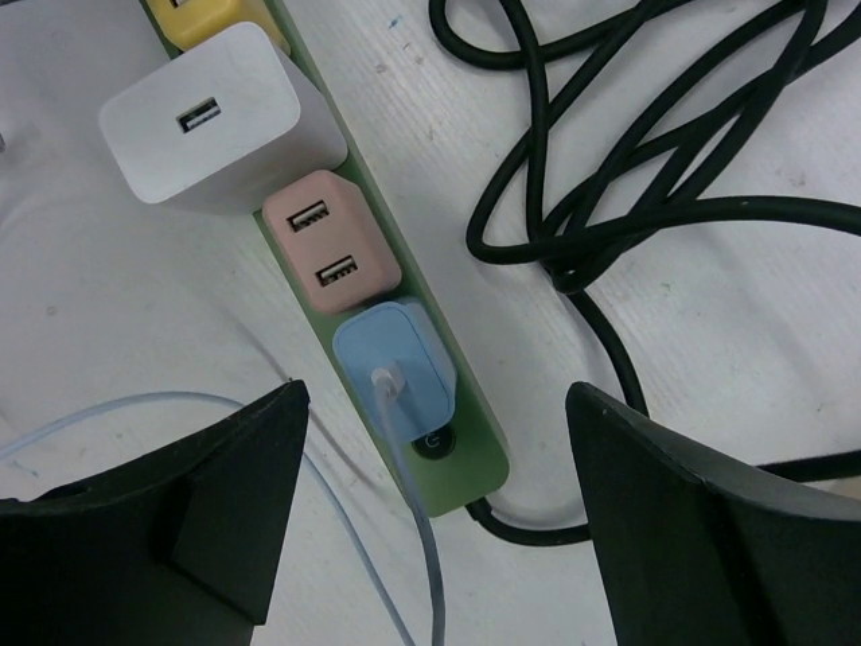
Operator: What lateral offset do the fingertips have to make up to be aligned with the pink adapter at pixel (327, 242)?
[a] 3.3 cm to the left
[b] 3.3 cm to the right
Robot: a
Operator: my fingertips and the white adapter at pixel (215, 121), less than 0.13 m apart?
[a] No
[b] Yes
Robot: b
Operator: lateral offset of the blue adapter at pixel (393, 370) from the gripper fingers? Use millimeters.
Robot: 13 mm to the left.
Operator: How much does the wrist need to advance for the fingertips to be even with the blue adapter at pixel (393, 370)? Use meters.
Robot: 0.013 m.
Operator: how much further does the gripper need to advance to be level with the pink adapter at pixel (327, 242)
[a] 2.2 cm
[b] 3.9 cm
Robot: b
